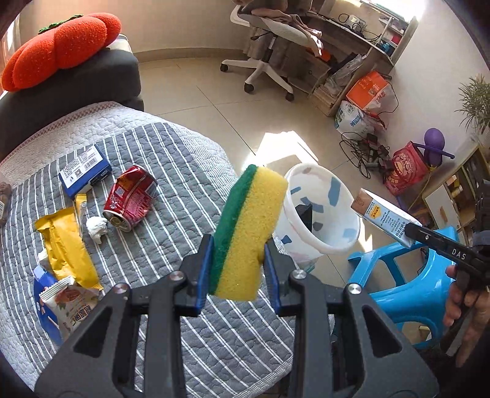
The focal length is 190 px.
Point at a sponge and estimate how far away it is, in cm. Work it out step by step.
Pixel: (254, 203)
Edge pixels: (218, 225), (267, 239)
Apparent span = √((267 − 218)² + (239 − 225)²) = 51 px
Physical span ≈ 3.1 cm
Depth = focal length × physical span ÷ apparent span = 190 × 3.1 ÷ 51 = 11.5 cm
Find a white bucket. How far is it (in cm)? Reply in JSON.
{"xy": [312, 184], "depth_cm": 40.1}
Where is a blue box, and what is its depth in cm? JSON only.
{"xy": [91, 166], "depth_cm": 23.6}
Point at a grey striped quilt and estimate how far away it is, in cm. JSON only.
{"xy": [237, 348], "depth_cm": 18.9}
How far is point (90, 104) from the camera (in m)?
0.322
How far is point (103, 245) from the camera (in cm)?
21.3
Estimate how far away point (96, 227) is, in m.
0.205
